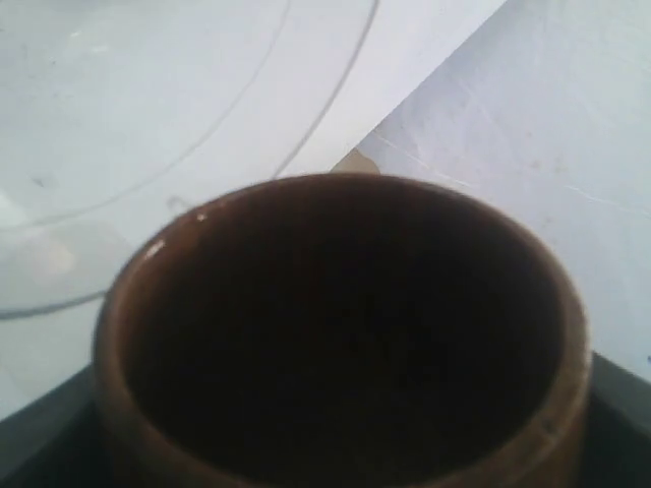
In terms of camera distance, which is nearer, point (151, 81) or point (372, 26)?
point (151, 81)

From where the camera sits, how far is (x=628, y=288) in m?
0.581

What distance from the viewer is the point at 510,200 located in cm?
63.7

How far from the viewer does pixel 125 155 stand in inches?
11.56

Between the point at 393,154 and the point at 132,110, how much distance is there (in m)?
0.434

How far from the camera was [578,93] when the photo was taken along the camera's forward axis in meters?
0.681

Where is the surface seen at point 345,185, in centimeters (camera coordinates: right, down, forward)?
(0.5, -0.8, 11.2)

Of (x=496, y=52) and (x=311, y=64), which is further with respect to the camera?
(x=496, y=52)

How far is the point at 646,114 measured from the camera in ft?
2.176

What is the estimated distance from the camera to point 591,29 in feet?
2.336

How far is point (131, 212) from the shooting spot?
33.5 centimetres

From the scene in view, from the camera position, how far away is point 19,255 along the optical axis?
281 millimetres

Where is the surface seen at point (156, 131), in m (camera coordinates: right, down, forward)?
(-0.100, -0.053, 0.301)

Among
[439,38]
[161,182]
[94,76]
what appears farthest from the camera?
[439,38]

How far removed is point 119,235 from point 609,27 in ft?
2.341

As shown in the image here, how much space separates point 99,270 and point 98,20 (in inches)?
7.21

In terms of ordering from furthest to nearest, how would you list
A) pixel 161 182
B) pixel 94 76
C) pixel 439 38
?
pixel 439 38
pixel 161 182
pixel 94 76

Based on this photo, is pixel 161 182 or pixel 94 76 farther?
pixel 161 182

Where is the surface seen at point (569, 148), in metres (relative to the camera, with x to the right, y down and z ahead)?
(0.316, -0.093, 0.652)

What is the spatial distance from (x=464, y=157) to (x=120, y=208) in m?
0.461

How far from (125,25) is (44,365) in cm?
27.2

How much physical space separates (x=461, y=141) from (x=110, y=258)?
47.2 centimetres

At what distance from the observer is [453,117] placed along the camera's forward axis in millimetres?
675
